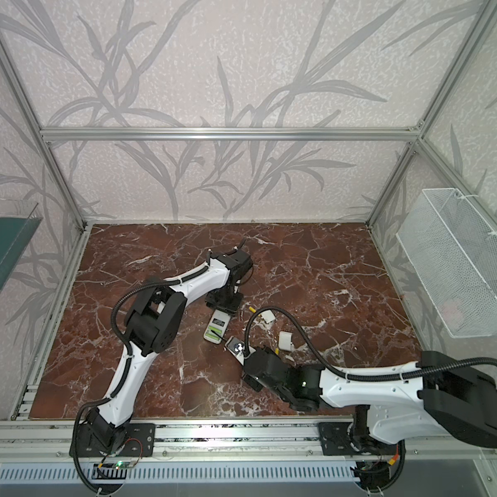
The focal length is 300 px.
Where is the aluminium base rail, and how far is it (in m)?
(3, 440), 0.769 m
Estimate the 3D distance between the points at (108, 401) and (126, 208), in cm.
78.5
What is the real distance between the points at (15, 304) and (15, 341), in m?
0.107
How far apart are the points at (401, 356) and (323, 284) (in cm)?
30.7
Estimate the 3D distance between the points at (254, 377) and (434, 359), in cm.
32.0
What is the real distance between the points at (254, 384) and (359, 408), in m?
0.239
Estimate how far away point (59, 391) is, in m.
0.837
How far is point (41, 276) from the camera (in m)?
1.021
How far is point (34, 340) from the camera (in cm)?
97.2
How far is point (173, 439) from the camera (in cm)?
76.7
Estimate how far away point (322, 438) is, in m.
0.754
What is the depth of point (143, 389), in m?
0.840
